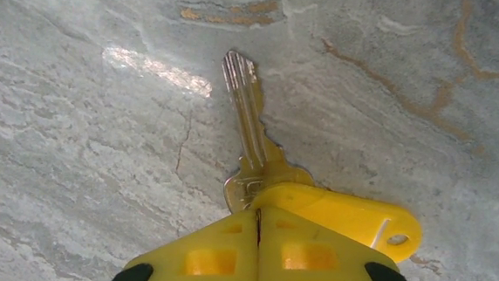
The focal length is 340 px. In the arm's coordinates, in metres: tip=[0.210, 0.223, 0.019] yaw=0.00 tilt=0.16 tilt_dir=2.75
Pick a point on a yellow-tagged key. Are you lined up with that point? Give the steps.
Yellow-tagged key: pixel (252, 123)
Spot straight below the gripper: (262, 208)
Gap right in the picture: about -0.003 m
Gap up in the picture: about 0.028 m
Picture right, in the arm's axes = (cos(yaw), sin(yaw)) = (cos(0.00), sin(0.00)) = (1.000, 0.000)
Picture up, in the arm's axes = (-sin(yaw), cos(yaw)) = (0.000, 1.000)
Move = gap right * picture right + gap up * picture up = -0.003 * (1.000, 0.000) + 0.028 * (0.000, 1.000) = (-0.003, 0.028) m
Goal = tip + move = (0.210, 0.223) + (-0.003, 0.028) = (0.207, 0.251) m
Distance to move = sqrt((-0.003)^2 + 0.028^2) = 0.028 m
Lined up (within 0.02 m)? 0.028 >= 0.02, so no
